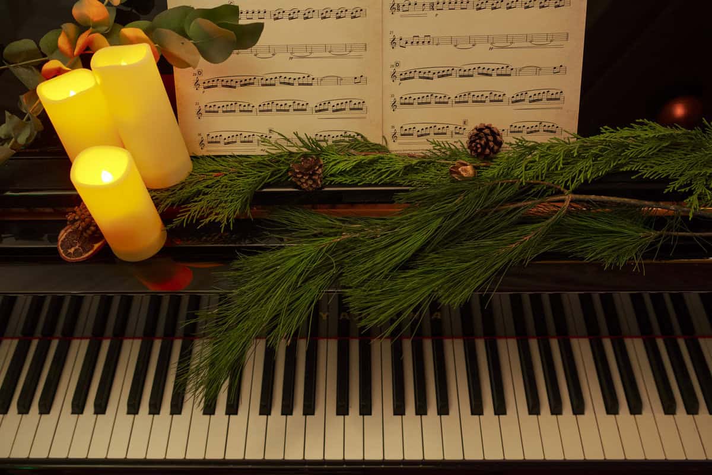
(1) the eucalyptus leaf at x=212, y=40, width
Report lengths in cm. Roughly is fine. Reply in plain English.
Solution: Close to 4 cm.
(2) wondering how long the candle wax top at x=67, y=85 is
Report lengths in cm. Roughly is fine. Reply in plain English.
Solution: Best guess, 7 cm.
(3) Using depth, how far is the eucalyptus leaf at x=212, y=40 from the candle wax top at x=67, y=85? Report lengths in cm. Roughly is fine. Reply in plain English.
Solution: Somewhere around 17 cm.
